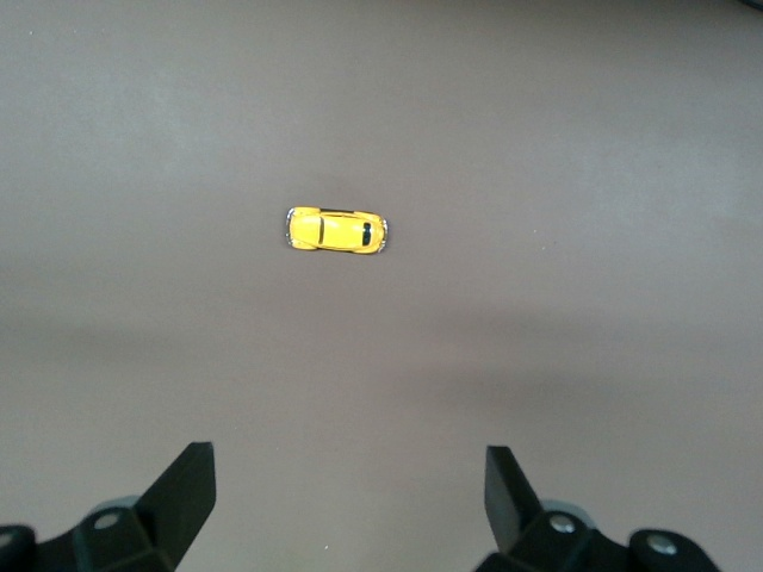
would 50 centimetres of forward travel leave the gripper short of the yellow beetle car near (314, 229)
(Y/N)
N
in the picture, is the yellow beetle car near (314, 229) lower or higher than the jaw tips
higher
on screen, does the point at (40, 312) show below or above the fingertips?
above
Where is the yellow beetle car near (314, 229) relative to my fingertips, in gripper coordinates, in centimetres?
left 6.3, up 8.3 and forward 35.3
